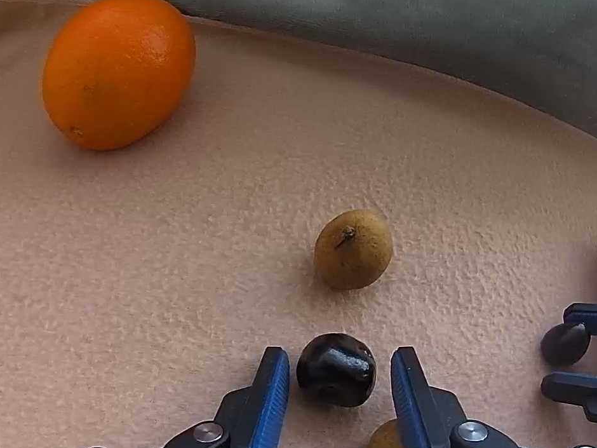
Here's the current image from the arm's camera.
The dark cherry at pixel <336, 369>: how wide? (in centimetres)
Maybe 2.5 cm.
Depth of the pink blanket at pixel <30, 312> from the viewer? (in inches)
About 3.8 in.
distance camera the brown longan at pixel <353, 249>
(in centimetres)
About 12.9 cm from the camera.
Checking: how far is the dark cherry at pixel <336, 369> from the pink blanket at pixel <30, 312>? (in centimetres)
Around 10.2 cm.
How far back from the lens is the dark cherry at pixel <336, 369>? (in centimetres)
Roughly 11.1 cm from the viewpoint.
